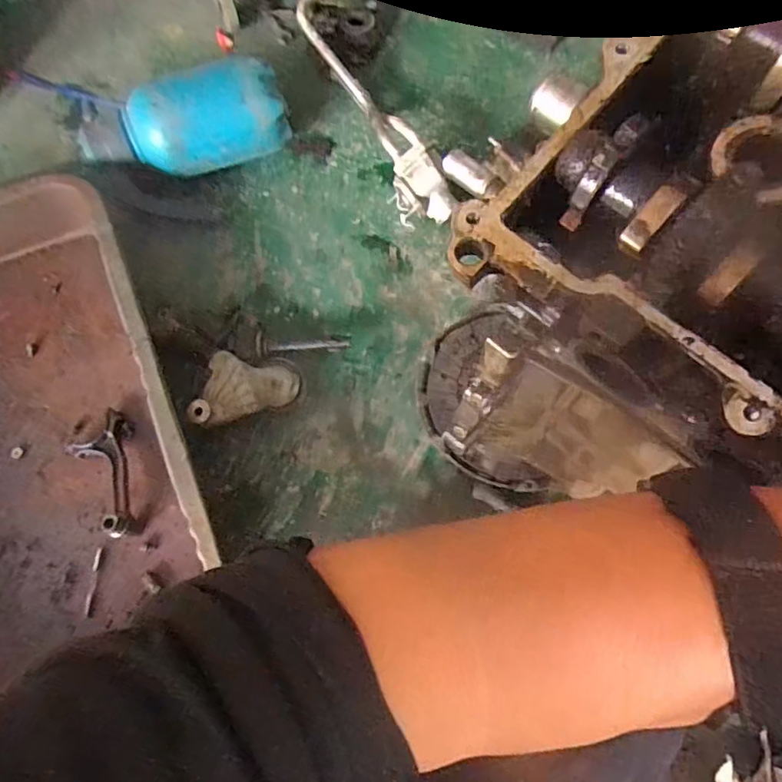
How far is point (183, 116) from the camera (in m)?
0.775
